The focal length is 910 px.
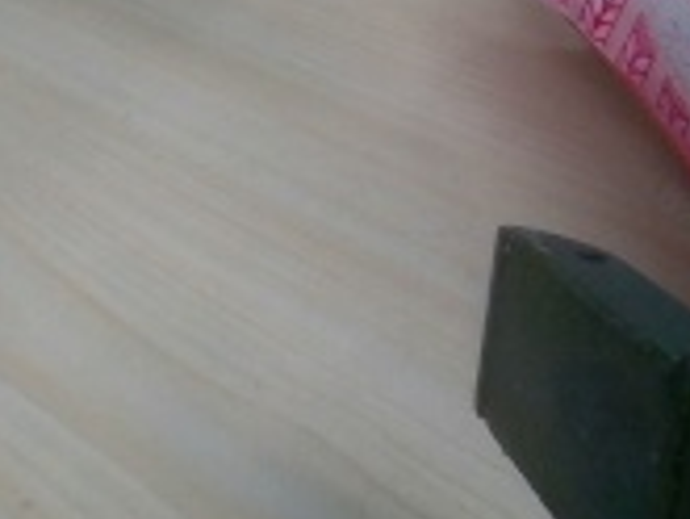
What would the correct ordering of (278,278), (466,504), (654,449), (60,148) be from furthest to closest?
(60,148), (278,278), (466,504), (654,449)

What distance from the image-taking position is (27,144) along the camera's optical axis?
0.184 m

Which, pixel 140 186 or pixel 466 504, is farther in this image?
pixel 140 186

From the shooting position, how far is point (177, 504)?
0.140 m

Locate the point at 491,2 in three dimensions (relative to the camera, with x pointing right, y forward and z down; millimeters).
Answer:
(29, 198, -54)

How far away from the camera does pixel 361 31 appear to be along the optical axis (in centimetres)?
19.5

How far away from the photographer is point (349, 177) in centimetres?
17.3

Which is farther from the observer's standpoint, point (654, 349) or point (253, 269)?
point (253, 269)

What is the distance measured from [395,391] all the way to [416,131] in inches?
2.14

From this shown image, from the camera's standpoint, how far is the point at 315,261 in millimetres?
163

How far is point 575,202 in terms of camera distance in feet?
0.548

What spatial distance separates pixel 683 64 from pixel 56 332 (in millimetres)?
109

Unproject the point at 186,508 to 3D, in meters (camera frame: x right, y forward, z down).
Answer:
(-0.025, 0.139, 0.038)

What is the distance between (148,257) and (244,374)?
0.031 m

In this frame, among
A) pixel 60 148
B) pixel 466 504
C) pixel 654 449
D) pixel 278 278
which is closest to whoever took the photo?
pixel 654 449

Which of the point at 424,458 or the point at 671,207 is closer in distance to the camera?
the point at 424,458

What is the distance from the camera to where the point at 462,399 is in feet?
0.484

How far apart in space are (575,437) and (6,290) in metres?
0.111

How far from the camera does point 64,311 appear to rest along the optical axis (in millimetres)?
160

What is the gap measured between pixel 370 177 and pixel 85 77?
0.227 ft

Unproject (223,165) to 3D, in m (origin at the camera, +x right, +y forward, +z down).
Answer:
(-0.024, 0.177, -0.018)

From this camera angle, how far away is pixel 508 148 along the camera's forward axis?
0.175 metres
